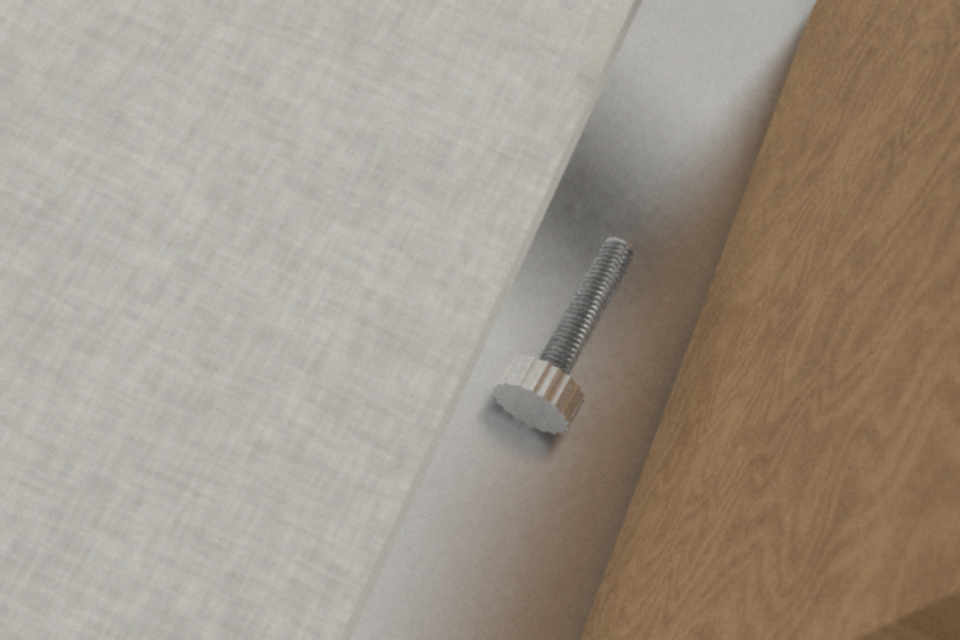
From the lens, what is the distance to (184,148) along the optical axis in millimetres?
1115

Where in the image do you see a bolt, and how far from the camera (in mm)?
(547, 377), 344 mm

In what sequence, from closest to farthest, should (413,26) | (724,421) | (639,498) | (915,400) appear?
(915,400), (724,421), (639,498), (413,26)

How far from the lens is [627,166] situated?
39.0cm

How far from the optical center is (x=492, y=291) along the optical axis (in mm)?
1115

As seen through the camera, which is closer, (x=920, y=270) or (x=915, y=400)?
(x=915, y=400)

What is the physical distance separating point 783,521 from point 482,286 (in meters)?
0.901

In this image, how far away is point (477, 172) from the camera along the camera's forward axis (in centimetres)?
114.9

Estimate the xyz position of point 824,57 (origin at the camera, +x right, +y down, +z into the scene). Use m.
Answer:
(0.079, -0.060, 0.360)

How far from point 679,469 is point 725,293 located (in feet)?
0.182

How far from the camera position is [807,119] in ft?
1.134

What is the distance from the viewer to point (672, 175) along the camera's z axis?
39.1 centimetres

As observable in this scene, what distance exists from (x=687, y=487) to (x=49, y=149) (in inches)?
34.72

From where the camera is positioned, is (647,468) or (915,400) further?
(647,468)

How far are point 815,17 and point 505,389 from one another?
13.5 centimetres

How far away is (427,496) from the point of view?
34.9 centimetres

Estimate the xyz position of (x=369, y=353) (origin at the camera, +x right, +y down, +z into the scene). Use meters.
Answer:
(-0.076, 0.023, 1.081)

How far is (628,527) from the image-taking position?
344 millimetres
